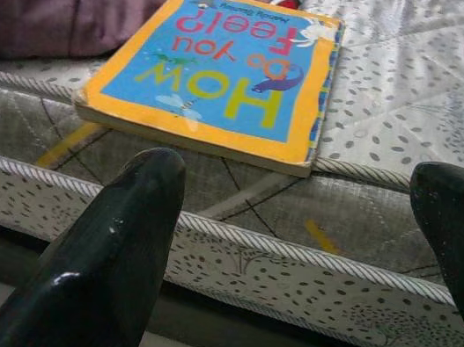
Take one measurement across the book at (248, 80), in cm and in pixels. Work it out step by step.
Actual size ~ 16.8 cm
Edge pixels: (119, 50), (327, 99)
Apparent size = sqrt((327 - 119)**2 + (99 - 50)**2) = 214 px
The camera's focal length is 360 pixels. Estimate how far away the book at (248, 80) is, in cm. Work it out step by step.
Distance = focal length * actual size / apparent size = 360 * 16.8 / 214 = 28.3 cm
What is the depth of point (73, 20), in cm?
29.1
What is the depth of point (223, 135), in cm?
23.8
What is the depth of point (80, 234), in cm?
6.1
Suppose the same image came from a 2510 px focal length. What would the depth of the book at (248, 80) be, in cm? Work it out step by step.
Distance = focal length * actual size / apparent size = 2510 * 16.8 / 214 = 197.0 cm
